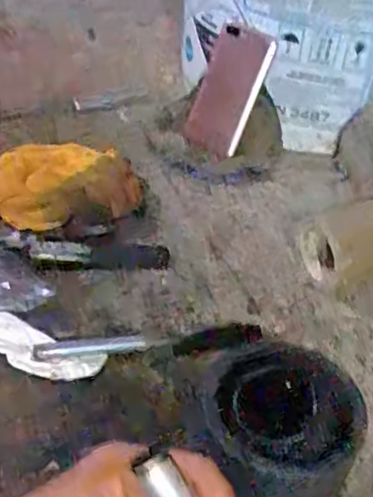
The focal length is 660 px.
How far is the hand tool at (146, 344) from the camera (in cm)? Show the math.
Edge pixels: (32, 356), (263, 333)
Actual size parallel to the image plane ≈ 19.1 cm
Size in the image = √((263 - 32)² + (356 - 333)²) = 232 px
Distance = focal length · actual size / size in the image = 660 · 19.1 / 232 = 54.3 cm
